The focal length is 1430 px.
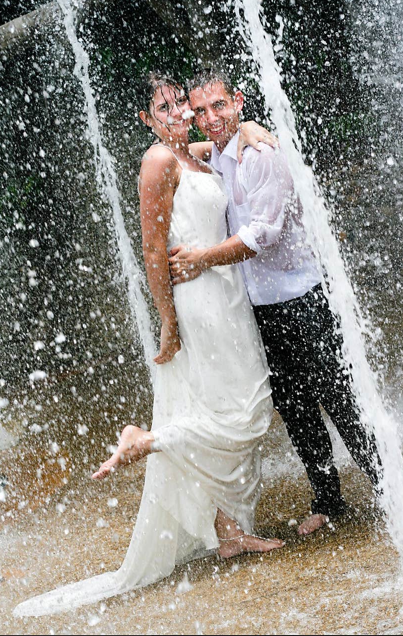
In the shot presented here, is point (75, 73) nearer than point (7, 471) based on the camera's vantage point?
No

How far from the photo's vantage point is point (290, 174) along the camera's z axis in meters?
5.23

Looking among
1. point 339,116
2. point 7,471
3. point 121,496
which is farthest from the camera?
point 339,116

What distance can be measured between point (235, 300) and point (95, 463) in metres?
3.63

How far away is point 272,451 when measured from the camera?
790cm

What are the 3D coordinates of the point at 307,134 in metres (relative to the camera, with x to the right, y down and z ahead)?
(1.09, -1.88, 14.63)

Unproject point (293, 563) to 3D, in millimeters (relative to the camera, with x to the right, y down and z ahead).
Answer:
(320, 858, 4991)

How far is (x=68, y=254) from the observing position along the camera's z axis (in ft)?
49.5

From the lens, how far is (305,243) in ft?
17.7

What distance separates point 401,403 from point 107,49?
7269mm

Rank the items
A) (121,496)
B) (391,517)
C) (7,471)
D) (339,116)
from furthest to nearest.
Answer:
(339,116)
(7,471)
(121,496)
(391,517)

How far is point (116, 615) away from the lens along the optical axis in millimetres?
4789

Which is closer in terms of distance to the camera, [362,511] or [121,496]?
[362,511]

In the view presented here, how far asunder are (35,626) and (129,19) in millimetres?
9993

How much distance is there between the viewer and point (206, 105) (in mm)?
5207

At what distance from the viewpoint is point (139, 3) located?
44.1 feet

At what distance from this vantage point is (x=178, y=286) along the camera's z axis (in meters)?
5.30

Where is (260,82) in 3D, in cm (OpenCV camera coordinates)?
(53, -213, 1292)

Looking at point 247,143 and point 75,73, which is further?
point 75,73

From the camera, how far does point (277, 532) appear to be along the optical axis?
18.5ft

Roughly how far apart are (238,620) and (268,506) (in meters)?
1.97

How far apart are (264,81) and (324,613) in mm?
8297

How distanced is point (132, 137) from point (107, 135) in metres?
0.26
